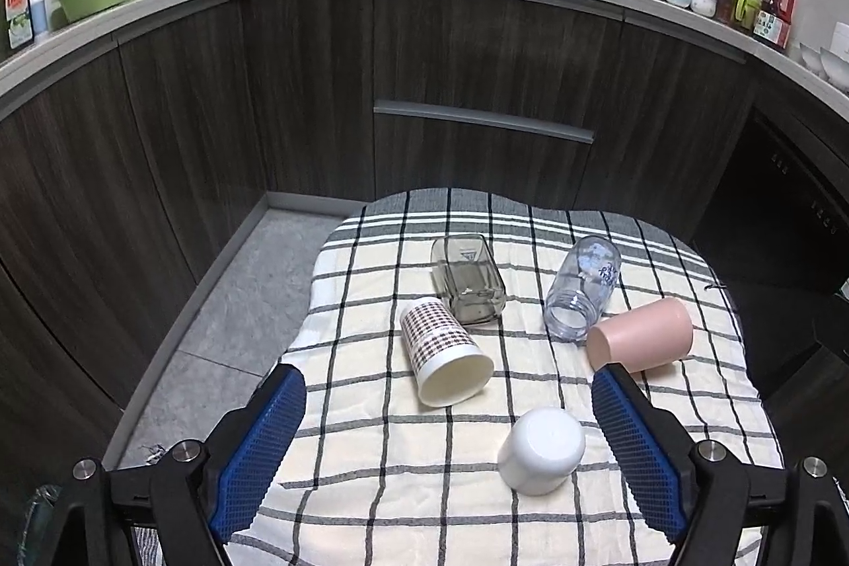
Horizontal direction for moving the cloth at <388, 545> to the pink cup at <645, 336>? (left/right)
right
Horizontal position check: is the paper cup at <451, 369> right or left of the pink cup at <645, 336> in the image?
left
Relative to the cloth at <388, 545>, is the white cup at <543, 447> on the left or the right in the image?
right
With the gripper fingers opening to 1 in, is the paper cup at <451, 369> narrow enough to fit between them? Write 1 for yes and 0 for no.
0
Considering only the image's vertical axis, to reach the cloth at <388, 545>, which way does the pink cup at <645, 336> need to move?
down
